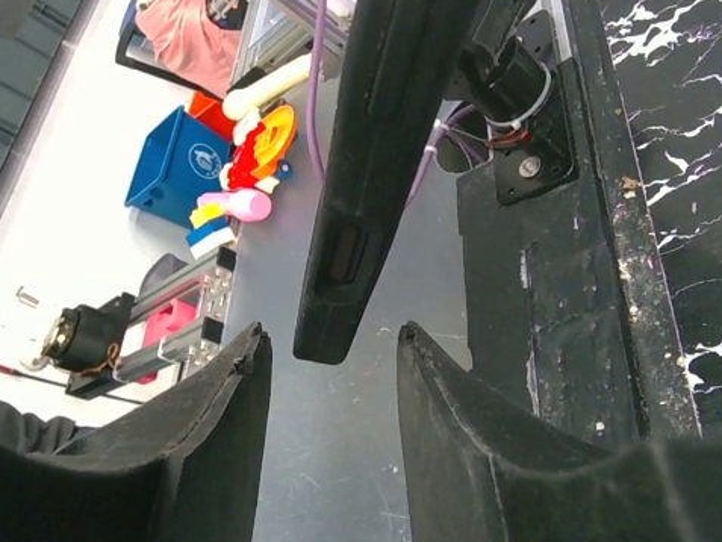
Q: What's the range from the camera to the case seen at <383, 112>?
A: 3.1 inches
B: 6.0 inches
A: A: 3.1 inches
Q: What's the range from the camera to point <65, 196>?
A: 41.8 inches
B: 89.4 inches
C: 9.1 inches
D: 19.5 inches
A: B: 89.4 inches
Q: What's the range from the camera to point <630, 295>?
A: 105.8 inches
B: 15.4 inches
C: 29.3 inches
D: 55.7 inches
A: B: 15.4 inches
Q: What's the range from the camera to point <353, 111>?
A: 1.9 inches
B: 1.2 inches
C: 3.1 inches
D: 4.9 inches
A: C: 3.1 inches
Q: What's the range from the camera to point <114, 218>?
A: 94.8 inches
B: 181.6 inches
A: A: 94.8 inches
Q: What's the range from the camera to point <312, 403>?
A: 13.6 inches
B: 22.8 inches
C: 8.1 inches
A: B: 22.8 inches
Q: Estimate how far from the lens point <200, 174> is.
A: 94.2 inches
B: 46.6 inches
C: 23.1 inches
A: A: 94.2 inches
